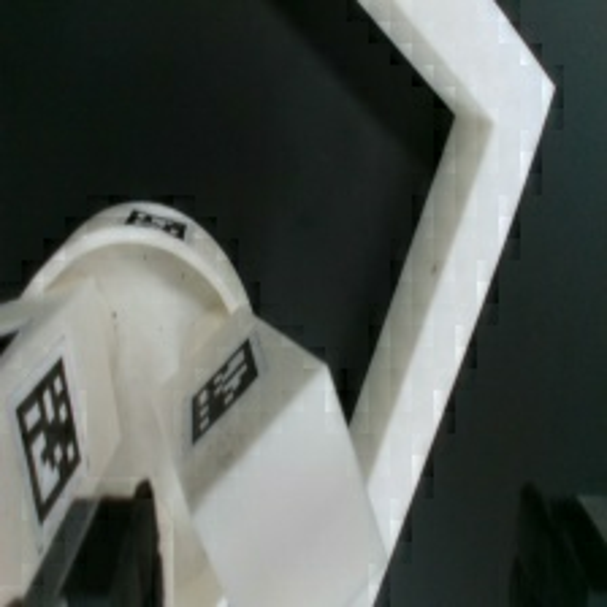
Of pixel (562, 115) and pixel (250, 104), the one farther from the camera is pixel (562, 115).
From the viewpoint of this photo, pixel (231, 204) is 7 inches away.
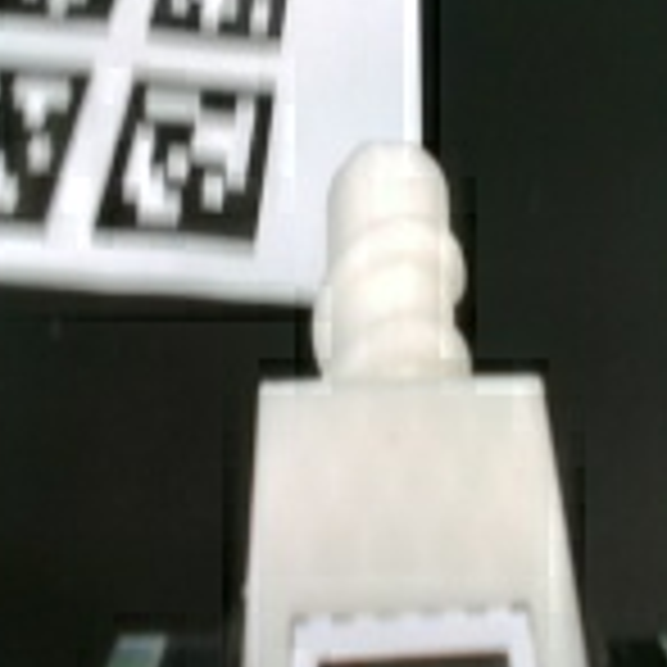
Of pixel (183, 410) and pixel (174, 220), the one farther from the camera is pixel (174, 220).
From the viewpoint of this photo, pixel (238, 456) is 7 inches away.
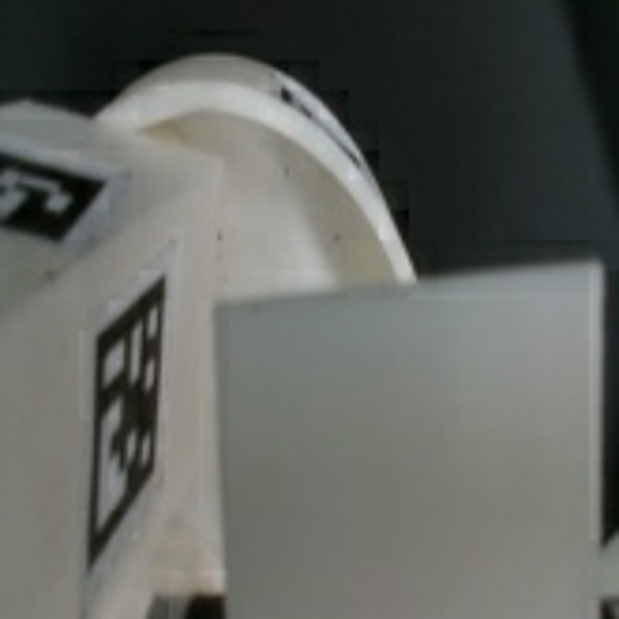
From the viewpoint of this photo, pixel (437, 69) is 6 inches away.
